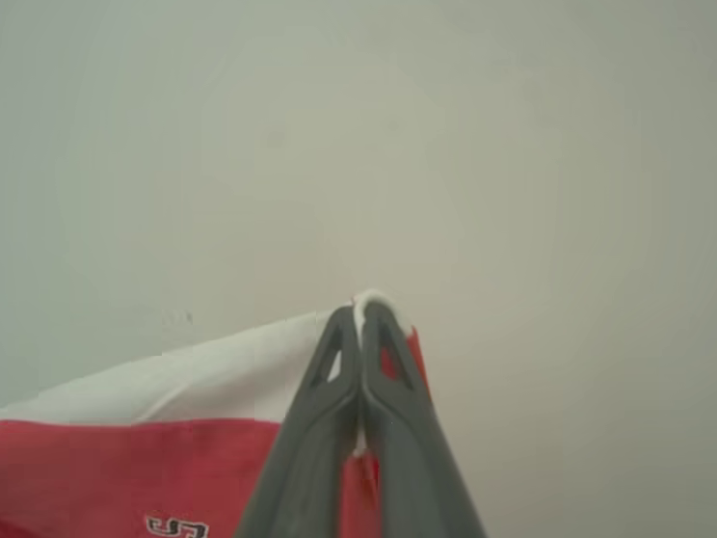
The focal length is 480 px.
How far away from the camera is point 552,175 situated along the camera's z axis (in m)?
0.30

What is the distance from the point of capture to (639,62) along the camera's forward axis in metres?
0.29

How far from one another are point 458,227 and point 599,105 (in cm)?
11.2

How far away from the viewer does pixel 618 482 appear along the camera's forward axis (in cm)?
30.7

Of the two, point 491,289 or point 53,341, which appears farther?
point 53,341

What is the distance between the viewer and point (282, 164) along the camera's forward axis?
37.8 cm

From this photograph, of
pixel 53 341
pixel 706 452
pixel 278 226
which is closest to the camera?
pixel 706 452

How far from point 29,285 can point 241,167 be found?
1.239ft

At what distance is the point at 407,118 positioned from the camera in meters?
0.33

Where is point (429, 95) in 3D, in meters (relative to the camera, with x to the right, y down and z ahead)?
(0.047, -0.114, 0.324)

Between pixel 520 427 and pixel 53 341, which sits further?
pixel 53 341

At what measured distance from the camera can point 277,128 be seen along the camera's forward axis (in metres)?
0.38

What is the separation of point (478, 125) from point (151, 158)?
30.3cm

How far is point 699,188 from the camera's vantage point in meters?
0.27

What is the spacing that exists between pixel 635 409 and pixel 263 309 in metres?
0.29

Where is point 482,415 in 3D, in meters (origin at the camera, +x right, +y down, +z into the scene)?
(0.091, 0.108, 0.342)

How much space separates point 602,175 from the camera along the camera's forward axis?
288 millimetres

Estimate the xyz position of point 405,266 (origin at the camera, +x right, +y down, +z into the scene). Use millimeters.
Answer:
(34, -2, 349)

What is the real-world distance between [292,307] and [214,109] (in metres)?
0.17

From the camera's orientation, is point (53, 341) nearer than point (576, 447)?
No

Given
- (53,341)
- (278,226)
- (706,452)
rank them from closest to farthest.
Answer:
(706,452) < (278,226) < (53,341)

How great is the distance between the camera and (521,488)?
0.34 meters

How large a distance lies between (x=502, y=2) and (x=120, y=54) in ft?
1.12
